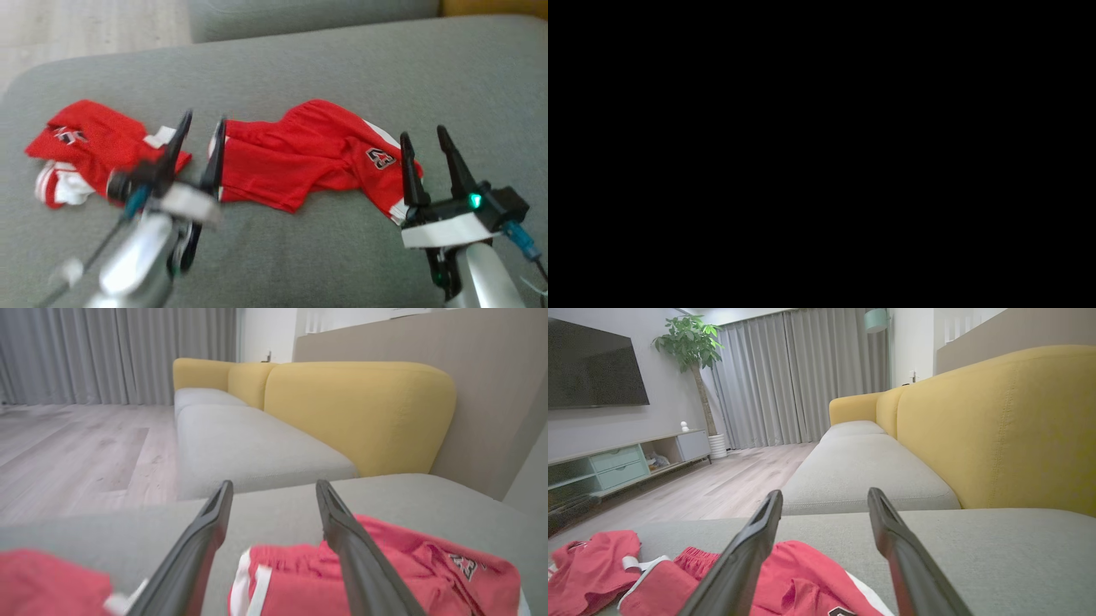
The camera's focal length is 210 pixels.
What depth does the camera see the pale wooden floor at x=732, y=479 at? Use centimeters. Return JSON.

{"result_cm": 216}

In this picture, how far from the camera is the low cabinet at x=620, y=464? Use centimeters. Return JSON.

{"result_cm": 183}

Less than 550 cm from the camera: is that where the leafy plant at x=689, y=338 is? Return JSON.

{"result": true}

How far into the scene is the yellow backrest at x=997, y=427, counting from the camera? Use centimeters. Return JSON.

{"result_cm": 47}

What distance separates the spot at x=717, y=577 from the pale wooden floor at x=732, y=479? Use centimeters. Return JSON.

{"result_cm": 228}

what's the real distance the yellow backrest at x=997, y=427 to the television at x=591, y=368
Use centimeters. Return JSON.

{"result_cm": 298}

